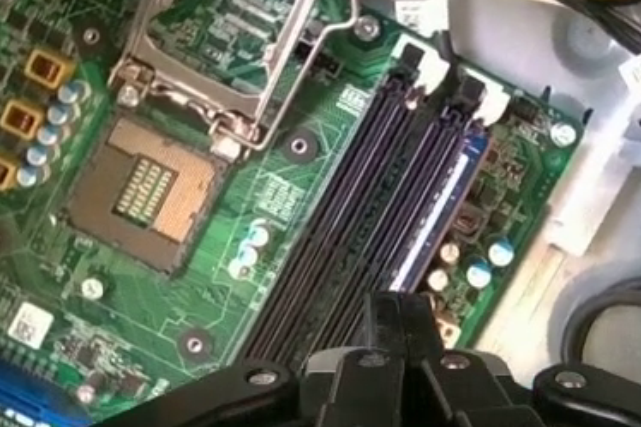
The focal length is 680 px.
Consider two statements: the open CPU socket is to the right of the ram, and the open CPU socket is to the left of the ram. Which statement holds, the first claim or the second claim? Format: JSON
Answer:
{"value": "the second claim"}
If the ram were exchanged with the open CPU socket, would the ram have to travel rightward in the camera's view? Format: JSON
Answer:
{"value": "no"}
